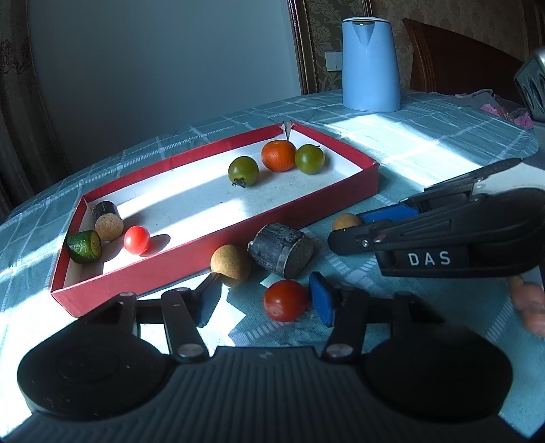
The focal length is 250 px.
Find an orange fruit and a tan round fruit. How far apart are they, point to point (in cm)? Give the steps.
Orange fruit: at (279, 153), depth ≈ 29.5 cm
Tan round fruit: at (345, 220), depth ≈ 18.3 cm
Offset in the image plane ≈ 8.9 cm
Depth offset = 29.5 − 18.3 = 11.2 cm
Straight-line distance = √(offset in the image plane² + depth offset²) = √(8.9² + 11.2²) = 14.3 cm
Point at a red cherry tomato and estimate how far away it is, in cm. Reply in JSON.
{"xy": [137, 235], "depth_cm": 20.8}
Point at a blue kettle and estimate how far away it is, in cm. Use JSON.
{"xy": [370, 59], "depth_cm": 45.6}
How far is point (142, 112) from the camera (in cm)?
101.4
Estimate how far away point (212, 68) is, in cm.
97.9
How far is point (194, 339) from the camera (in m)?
0.07
